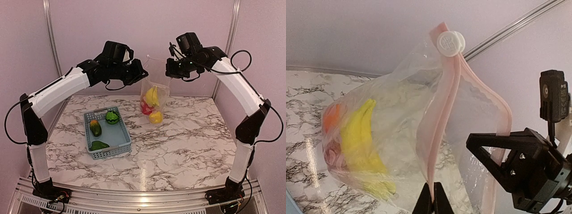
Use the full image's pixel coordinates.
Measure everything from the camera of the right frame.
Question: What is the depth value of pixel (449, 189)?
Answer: Its depth is about 58.8 cm.

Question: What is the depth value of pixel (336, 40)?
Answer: Its depth is about 34.6 cm.

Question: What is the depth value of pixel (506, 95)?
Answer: Its depth is about 58.3 cm.

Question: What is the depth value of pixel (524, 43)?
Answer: Its depth is about 52.2 cm.

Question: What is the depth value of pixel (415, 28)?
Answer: Its depth is about 43.5 cm.

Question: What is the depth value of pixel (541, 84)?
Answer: Its depth is about 13.5 cm.

